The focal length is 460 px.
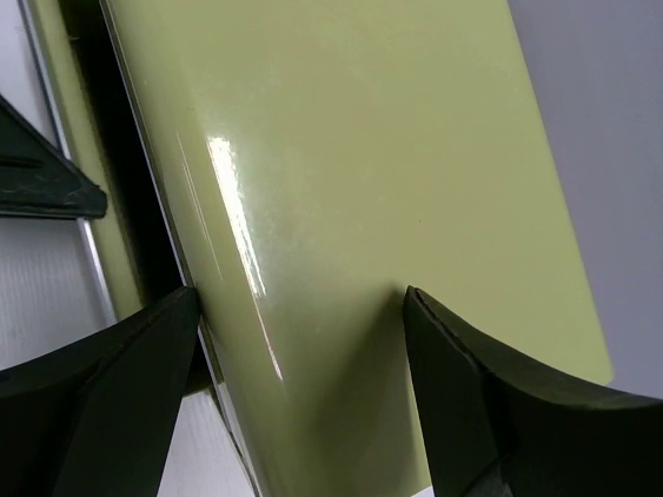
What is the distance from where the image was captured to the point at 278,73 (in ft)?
0.469

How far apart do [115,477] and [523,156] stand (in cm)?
16.3

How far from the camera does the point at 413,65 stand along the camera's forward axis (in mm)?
159

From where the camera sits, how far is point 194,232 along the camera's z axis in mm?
135

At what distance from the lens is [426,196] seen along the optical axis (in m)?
0.158

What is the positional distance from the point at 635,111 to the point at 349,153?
29.3cm

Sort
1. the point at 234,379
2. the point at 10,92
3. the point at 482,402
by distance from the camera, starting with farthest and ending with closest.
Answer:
1. the point at 10,92
2. the point at 234,379
3. the point at 482,402

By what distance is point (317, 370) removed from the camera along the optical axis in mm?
138

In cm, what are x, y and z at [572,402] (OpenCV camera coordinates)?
(3.3, 2.1, 6.3)

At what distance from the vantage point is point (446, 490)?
0.334 feet

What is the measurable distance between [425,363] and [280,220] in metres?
0.058

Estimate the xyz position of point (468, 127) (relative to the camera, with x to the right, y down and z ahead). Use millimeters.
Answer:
(49, -43, 166)

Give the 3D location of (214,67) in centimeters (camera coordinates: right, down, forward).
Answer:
(-3.5, -5.4, 13.7)

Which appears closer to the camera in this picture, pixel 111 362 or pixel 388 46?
pixel 111 362

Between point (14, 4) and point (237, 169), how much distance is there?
27.8 centimetres

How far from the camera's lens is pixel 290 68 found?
144 millimetres

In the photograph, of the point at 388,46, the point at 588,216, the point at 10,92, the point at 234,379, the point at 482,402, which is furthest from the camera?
the point at 588,216

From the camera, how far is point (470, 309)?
6.34 inches

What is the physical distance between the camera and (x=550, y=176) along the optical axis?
0.178m

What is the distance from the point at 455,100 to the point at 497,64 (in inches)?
1.00

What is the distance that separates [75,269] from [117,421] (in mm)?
249

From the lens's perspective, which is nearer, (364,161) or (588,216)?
(364,161)
